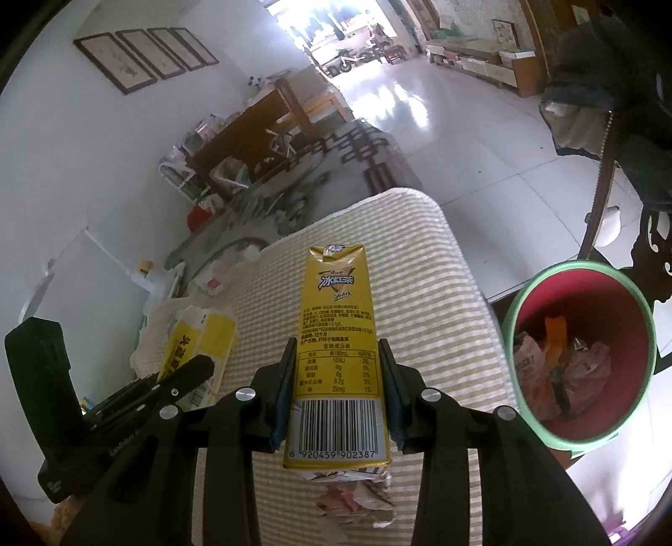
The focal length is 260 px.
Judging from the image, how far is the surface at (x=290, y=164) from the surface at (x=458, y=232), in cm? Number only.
87.3
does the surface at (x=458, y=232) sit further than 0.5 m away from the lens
yes
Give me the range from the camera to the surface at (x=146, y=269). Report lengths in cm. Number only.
58.7
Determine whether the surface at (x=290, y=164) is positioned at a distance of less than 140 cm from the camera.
yes
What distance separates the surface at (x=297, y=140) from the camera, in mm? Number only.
677
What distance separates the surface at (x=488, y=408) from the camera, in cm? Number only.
17.1
